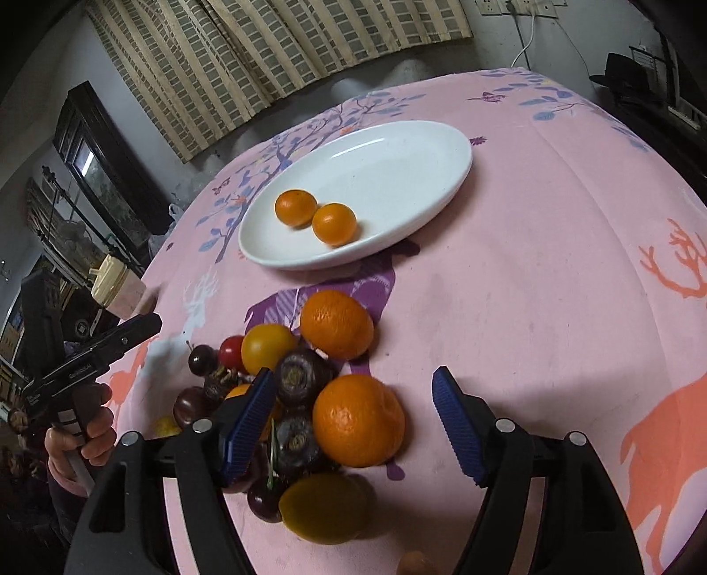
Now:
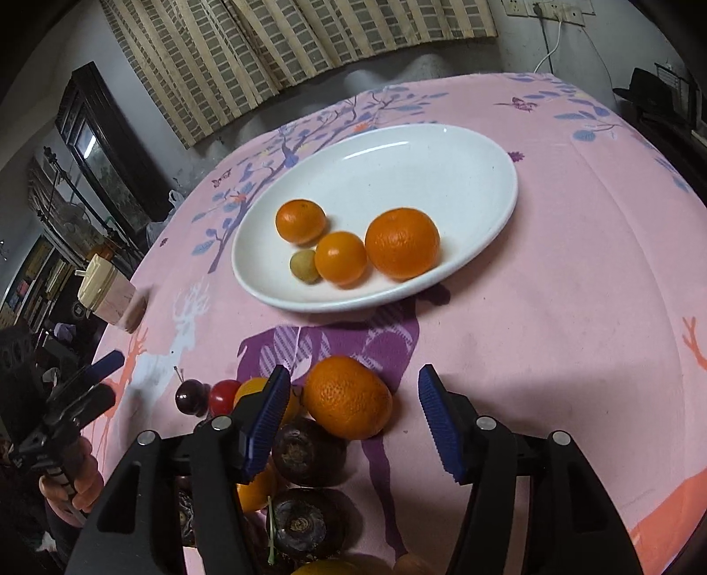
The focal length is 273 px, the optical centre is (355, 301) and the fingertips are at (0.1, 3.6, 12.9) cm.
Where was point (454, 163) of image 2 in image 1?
[425, 151]
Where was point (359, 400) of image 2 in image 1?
[343, 316]
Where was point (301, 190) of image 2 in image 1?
[295, 184]
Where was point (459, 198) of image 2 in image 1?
[428, 177]
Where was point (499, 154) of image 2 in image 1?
[460, 138]
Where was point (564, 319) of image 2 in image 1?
[518, 256]
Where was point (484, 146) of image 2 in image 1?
[448, 134]
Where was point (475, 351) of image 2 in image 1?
[441, 286]
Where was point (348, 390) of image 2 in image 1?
[334, 307]
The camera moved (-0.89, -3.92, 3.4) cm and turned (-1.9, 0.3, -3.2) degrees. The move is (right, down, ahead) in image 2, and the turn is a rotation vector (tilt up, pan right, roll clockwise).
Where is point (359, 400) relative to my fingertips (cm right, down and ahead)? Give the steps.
Match in image 1: (343, 316)
Lens distortion: small
With the camera's turn undone = (343, 316) rotated by (1.9, -0.3, 3.2) degrees = (341, 306)
Parallax in y = 306 - 400 = -94 px
Pixels from centre = 306 - 301 = 5 px
Depth = (focal length * move down - pixels from centre * move ahead) / parallax = (273 * (-3.92) - 5 * 3.4) / (-94) = (-1070.16 - 17) / (-94) = -1087.16 / (-94) = 11.6 cm
Right of the camera: about 0.2 cm
Down from the camera: about 4.4 cm
From the fingertips = (right, down, depth) - fingertips = (0.2, 4.4, 11.6) - (0.1, 3.6, 12.9) = (0.1, 0.8, -1.3) cm
Would closing now pinch that exact spot? yes
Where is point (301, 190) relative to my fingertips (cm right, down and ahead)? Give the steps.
Match in image 1: (295, 184)
Lens distortion: too large to triangulate
Estimated depth: about 29.7 cm
Right of the camera: about -6.3 cm
Down from the camera: about -13.0 cm
From the fingertips = (right, down, depth) - fingertips = (-6.3, -13.0, 29.7) - (0.1, 3.6, 12.9) = (-6.4, -16.6, 16.8) cm
Would closing now pinch that exact spot? no
